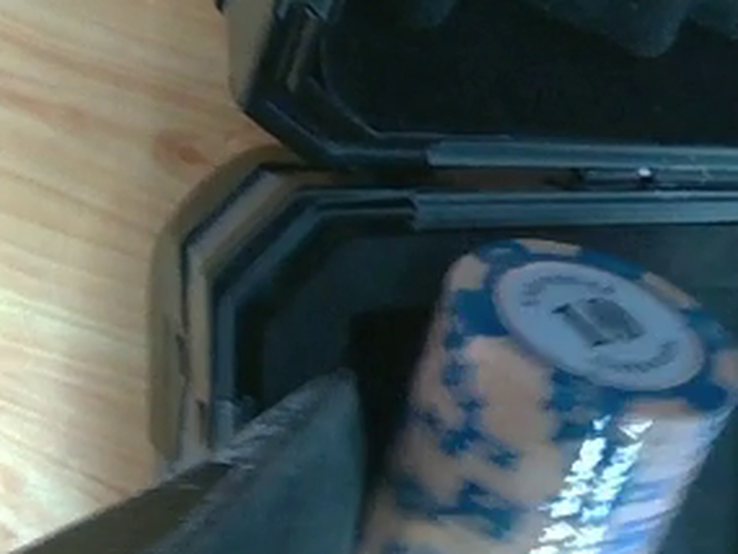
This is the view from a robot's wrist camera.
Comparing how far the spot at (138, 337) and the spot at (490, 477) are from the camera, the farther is the spot at (138, 337).
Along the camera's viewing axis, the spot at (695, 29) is 158 millimetres out.
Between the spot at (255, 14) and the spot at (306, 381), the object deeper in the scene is the spot at (306, 381).
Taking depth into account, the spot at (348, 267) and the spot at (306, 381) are 16 millimetres apart.
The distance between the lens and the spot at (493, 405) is 131 millimetres.
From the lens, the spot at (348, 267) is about 149 millimetres away.
